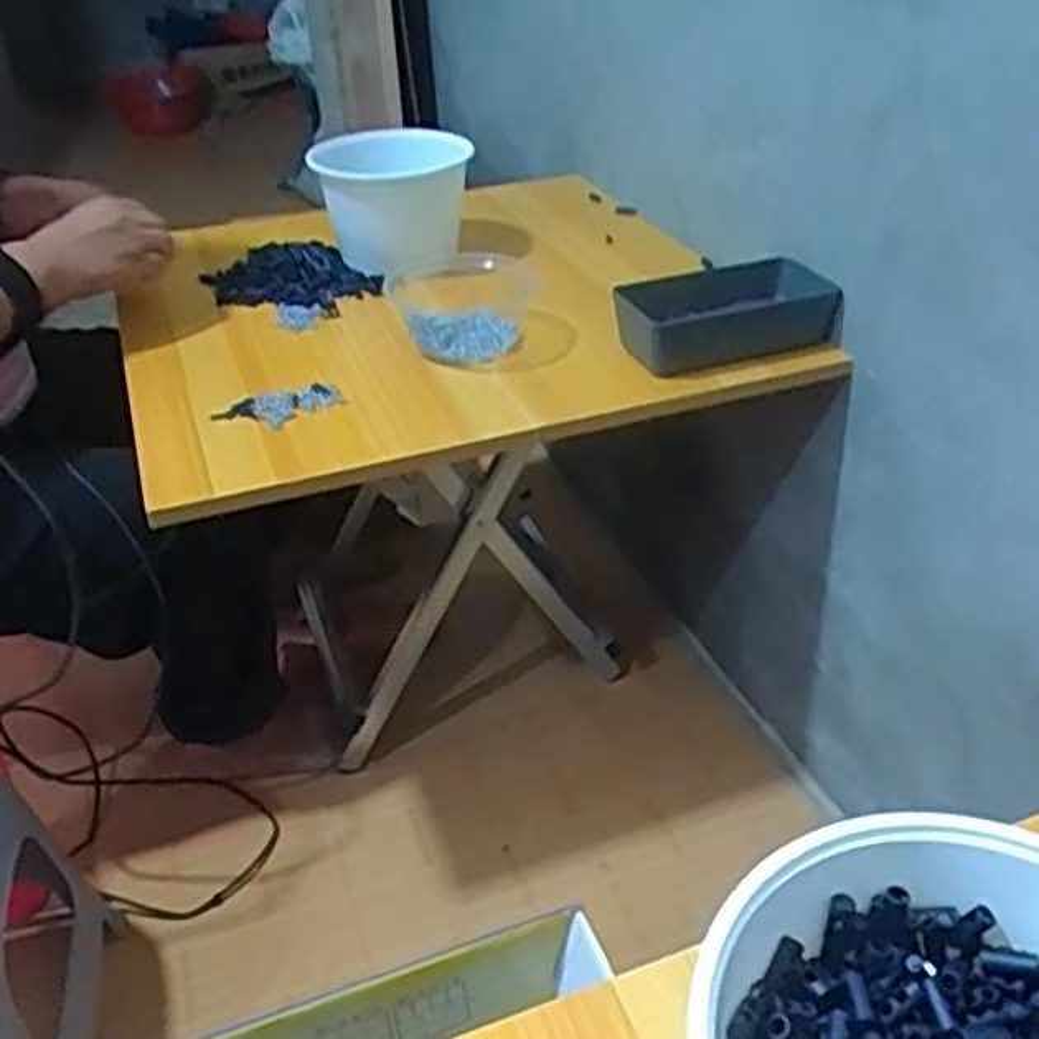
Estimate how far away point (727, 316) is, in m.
0.879
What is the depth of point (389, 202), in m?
1.027
